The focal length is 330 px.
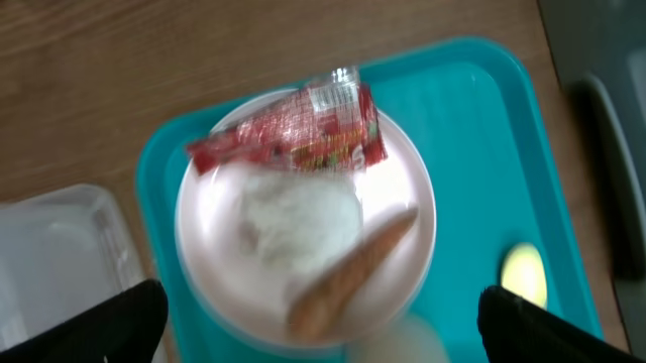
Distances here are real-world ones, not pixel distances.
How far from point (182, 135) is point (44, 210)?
0.127 m

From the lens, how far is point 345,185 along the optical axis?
9.44 inches

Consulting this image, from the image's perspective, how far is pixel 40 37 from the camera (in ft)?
0.891

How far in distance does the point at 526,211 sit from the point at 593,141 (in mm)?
75

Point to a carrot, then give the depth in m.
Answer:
[348, 272], 0.231 m

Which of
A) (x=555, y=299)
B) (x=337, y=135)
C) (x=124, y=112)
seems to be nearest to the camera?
(x=337, y=135)

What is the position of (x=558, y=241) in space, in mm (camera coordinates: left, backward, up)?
(-173, -240, -44)

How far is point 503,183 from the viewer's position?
0.251 meters

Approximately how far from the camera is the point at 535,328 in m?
0.071

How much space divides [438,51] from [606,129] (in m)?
0.130

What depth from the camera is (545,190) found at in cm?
24.1

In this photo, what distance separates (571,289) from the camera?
24.0cm

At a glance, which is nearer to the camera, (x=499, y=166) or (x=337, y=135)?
(x=337, y=135)

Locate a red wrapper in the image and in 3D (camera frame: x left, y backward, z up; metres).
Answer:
(298, 133), at (0.017, -0.219, 0.033)

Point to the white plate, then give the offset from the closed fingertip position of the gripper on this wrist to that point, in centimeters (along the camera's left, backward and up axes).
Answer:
(203, 263), offset (9.0, -15.2, -2.8)

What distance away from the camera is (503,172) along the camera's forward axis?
251mm

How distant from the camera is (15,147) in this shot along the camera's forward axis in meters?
0.271

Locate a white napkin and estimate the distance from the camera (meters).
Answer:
(298, 216), 0.231 meters

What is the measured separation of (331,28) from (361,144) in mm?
106

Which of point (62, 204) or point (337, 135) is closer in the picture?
point (337, 135)

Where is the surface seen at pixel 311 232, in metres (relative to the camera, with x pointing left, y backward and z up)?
(0.009, -0.235, -0.036)
